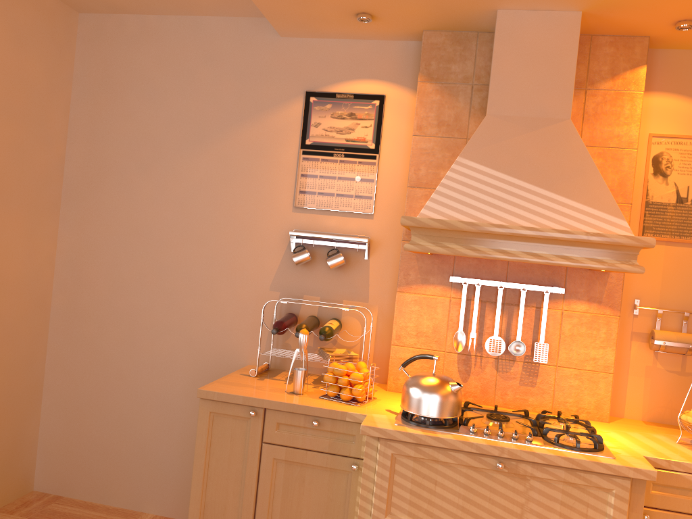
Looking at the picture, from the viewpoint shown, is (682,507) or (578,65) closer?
(682,507)

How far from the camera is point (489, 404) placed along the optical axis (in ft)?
9.06

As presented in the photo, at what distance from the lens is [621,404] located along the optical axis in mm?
2794

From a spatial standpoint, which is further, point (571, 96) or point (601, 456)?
point (571, 96)

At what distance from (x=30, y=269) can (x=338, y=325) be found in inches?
66.0

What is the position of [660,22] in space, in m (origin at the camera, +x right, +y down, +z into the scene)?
(1.31, -0.99, 2.50)

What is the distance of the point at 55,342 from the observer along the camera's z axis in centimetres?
337

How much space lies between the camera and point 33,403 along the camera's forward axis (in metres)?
3.31

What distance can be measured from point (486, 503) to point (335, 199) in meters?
1.59

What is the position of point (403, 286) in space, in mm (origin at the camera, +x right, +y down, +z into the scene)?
(271, 130, 2845)

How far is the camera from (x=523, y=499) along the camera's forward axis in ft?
7.10

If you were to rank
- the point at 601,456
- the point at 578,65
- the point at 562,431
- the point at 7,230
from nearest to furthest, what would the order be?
the point at 601,456, the point at 562,431, the point at 578,65, the point at 7,230

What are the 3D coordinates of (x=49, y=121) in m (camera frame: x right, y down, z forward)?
(-1.59, -0.74, 3.21)

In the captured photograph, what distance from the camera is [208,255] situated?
320 centimetres

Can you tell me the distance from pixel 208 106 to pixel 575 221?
1980 mm

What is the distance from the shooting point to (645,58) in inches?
104

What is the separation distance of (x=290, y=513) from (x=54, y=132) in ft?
7.68

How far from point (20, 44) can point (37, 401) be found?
1893 mm

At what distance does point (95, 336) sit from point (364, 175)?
173cm

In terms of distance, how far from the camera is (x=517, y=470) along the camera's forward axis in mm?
2157

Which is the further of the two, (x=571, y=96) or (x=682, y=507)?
(x=571, y=96)

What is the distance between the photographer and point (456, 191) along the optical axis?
237 centimetres

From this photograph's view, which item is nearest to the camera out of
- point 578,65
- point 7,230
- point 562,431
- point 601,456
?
point 601,456
